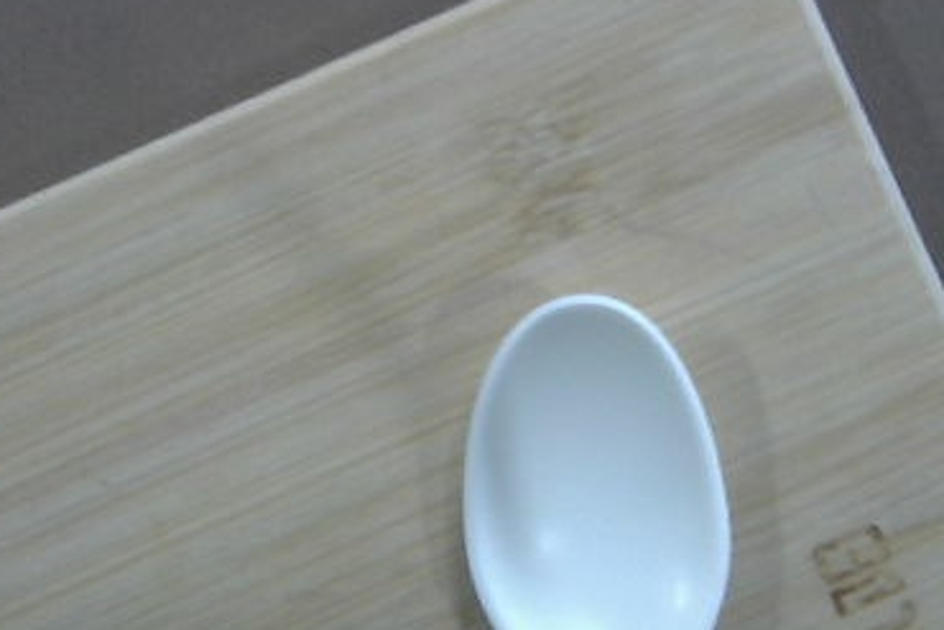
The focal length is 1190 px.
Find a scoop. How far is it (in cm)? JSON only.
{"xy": [598, 521], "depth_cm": 15.6}
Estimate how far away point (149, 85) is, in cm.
18.2
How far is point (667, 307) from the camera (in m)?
0.168
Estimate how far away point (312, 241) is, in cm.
16.7
